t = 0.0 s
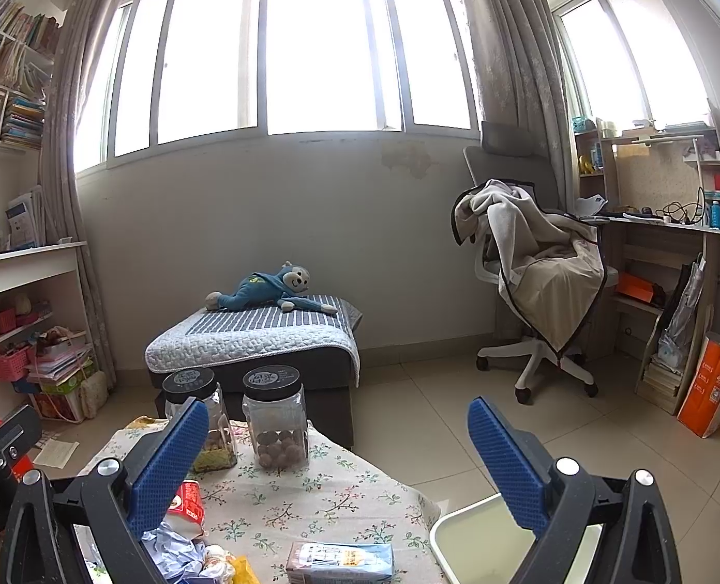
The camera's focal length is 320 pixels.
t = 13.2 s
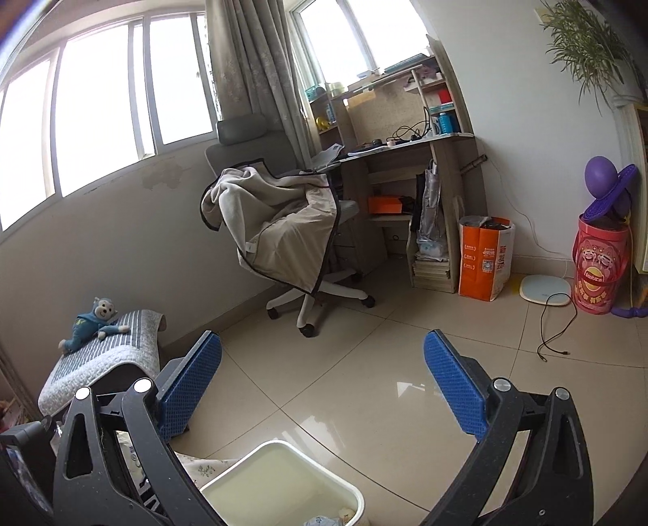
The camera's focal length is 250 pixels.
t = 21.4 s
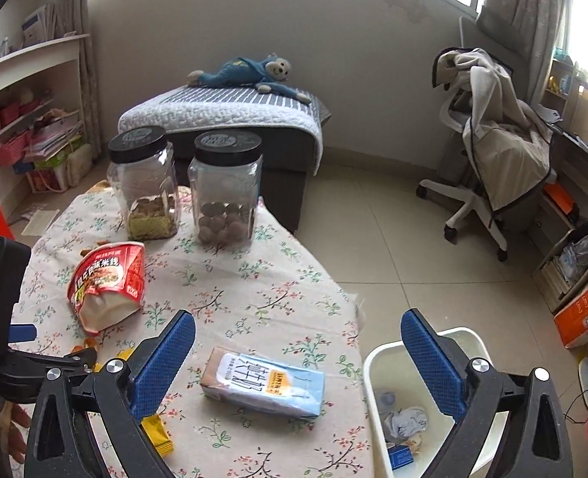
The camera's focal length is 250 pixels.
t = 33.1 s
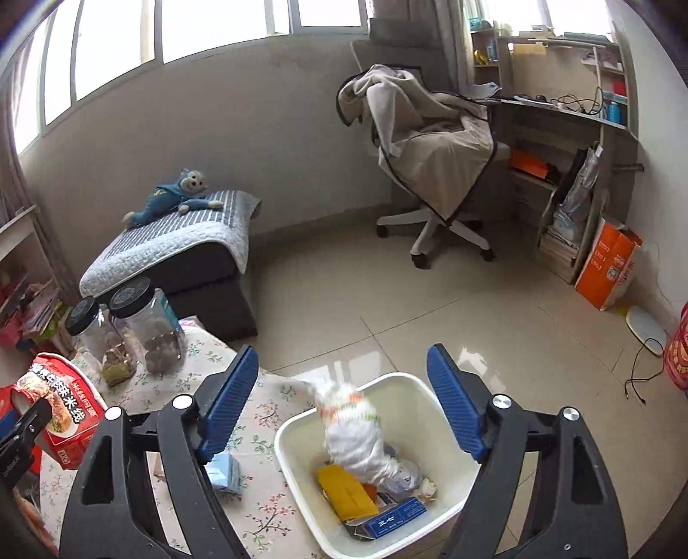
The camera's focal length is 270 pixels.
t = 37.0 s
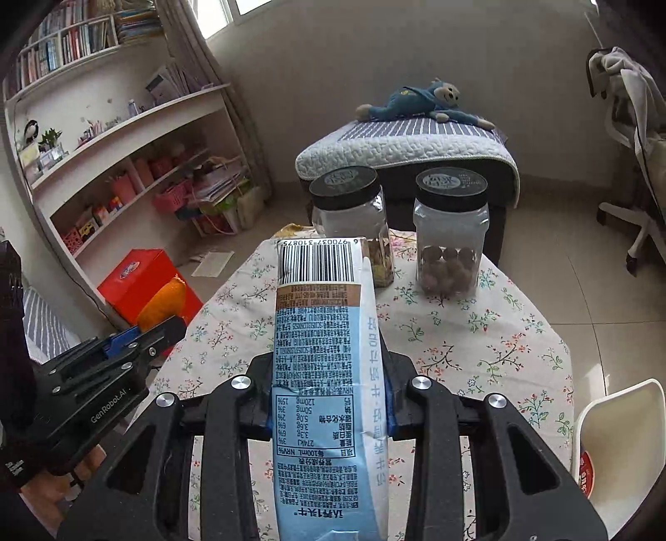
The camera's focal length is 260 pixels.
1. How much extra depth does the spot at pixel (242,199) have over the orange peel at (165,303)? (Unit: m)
1.008 m
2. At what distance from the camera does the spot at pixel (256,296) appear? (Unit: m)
0.441 m
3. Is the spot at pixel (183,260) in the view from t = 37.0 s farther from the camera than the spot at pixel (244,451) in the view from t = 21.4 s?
yes
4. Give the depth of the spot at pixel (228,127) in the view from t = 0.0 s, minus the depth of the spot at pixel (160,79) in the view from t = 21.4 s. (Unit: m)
0.286 m
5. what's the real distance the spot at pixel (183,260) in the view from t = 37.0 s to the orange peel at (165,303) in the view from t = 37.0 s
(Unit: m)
1.263 m
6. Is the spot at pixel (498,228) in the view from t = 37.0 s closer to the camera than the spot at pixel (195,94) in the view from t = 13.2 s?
yes
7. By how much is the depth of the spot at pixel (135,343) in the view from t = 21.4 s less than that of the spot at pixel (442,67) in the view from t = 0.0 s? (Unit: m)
1.040 m
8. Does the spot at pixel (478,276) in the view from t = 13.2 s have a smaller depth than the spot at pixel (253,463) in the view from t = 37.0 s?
no
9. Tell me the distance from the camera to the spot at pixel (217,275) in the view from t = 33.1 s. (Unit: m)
0.639 m
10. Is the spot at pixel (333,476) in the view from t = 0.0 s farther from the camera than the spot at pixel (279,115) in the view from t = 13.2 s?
no
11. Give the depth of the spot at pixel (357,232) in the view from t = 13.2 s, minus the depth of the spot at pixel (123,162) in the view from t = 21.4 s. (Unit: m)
1.183 m
